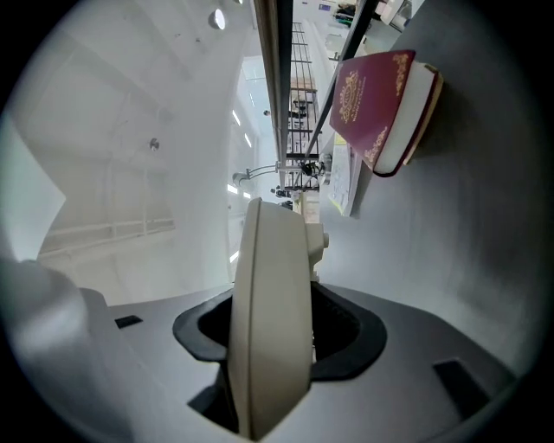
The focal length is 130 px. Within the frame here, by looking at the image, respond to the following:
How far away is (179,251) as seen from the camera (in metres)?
2.694

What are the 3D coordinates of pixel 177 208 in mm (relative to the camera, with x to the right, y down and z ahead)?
(-2345, -332, 2591)

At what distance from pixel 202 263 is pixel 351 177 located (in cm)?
330.7

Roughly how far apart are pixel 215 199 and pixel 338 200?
2.775 meters

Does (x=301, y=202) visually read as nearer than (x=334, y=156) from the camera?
No

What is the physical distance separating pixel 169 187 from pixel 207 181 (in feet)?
3.332

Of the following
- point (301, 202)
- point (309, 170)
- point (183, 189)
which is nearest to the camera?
point (309, 170)

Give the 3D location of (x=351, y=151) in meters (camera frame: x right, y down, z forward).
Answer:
(0.215, -0.211, 0.328)

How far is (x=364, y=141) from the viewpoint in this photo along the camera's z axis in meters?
0.159

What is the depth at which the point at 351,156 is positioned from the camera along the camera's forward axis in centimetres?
33.4

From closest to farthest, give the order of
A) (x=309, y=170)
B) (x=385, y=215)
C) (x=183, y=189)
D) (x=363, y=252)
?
(x=385, y=215) → (x=363, y=252) → (x=309, y=170) → (x=183, y=189)

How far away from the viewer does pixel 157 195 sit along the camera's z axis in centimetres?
226.5

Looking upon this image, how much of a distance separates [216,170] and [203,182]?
1.344 feet

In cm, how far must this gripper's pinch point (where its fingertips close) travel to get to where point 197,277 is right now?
357.1

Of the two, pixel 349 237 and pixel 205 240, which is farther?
pixel 205 240

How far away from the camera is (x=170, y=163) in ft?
8.034

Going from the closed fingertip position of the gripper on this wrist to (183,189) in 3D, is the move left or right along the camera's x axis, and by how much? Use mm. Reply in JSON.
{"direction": "left", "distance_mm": 2191}

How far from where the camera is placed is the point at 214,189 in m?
2.649

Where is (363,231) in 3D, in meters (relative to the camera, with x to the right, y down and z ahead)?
(0.238, 0.023, 0.332)

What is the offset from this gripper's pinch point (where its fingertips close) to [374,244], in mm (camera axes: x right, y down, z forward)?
(243, 0, 174)

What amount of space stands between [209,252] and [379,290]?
10.233ft

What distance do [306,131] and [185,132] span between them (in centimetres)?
290.8

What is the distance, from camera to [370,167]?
166 mm

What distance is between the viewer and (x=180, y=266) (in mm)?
2735

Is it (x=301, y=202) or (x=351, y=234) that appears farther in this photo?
(x=301, y=202)

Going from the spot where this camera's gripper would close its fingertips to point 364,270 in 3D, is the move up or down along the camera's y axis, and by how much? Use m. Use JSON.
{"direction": "down", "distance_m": 0.078}

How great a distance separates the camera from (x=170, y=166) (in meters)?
2.451
